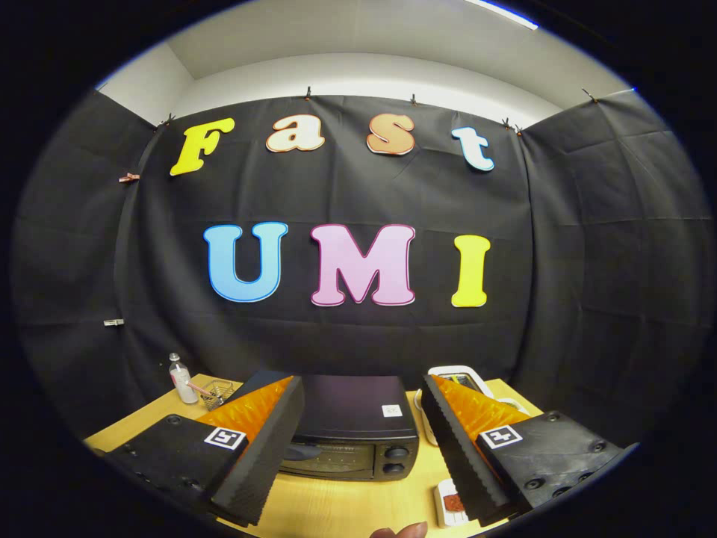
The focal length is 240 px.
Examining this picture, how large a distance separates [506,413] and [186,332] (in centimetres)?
100.8

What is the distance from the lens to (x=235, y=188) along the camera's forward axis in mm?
795

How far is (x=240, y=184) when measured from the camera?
797 mm

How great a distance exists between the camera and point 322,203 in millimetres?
821

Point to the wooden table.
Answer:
(341,507)

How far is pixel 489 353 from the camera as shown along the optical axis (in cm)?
84.3

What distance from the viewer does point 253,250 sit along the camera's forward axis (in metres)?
0.80

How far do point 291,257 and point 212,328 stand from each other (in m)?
0.43

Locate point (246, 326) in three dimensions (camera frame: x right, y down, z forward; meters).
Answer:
(-0.395, 0.227, 0.779)

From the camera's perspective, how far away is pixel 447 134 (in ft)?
2.85

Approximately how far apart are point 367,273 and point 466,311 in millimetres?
406

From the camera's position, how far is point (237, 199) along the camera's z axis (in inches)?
31.33

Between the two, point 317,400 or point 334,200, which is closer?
point 317,400

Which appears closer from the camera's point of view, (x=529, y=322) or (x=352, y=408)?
(x=352, y=408)

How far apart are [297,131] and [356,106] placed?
292mm

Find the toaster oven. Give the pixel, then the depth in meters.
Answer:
[355, 433], 0.272 meters

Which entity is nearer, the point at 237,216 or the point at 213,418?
the point at 213,418

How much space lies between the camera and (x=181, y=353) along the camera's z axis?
733mm

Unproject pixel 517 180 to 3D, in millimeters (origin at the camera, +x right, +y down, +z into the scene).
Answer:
(733, -484, 895)
